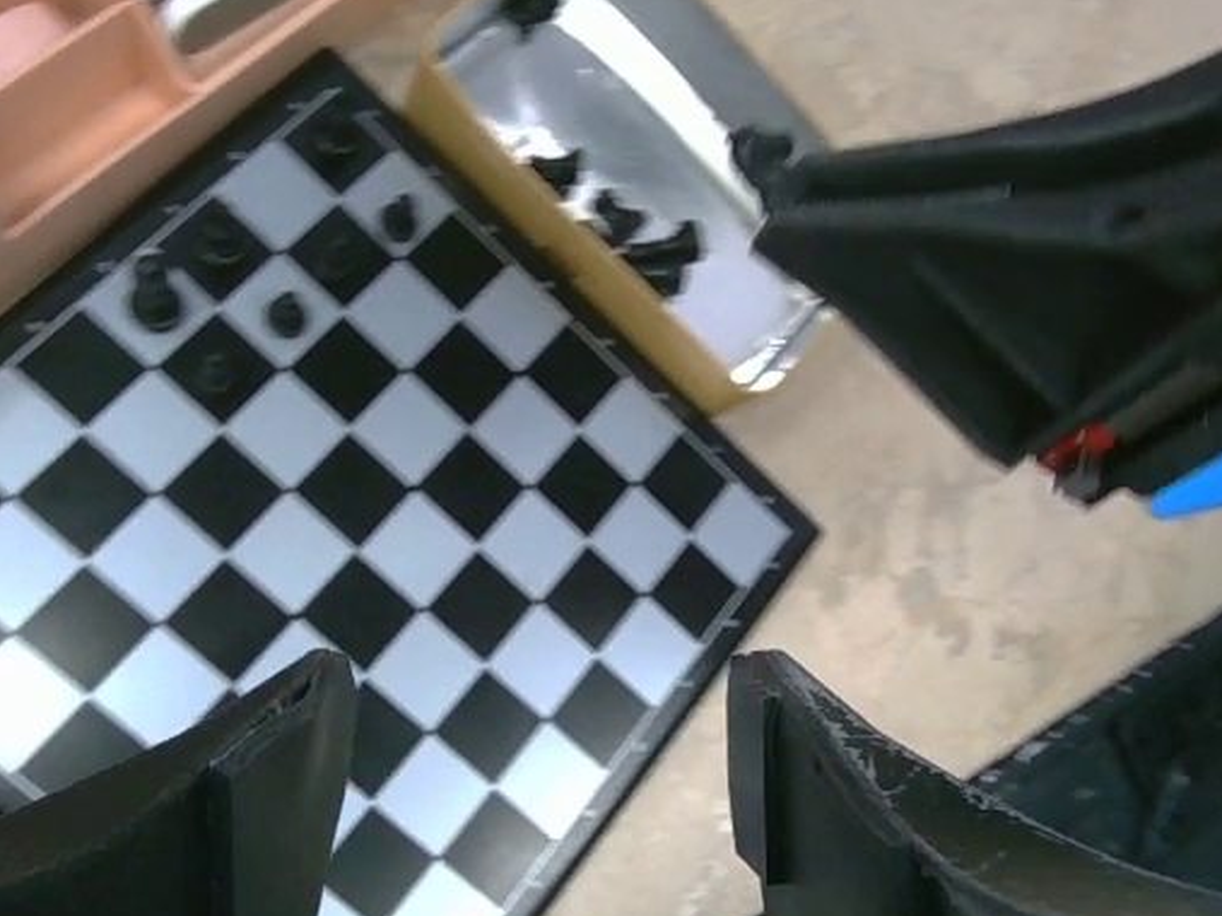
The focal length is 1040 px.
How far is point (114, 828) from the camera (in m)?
0.08
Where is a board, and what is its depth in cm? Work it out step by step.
Pixel: (304, 437)
Edge pixels: (8, 317), (628, 787)
Span in pixels = √((628 − 8)² + (787 − 317)²) = 778 px
True span ≈ 27.7 cm
Depth = focal length × true span ÷ span in pixels = 1040 × 27.7 ÷ 778 = 37.0 cm
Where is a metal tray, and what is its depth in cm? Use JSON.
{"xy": [632, 78], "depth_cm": 46.2}
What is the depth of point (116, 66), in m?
0.35
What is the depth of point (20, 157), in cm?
35.2
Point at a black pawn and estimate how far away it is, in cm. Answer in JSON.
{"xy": [155, 300], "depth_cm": 34.9}
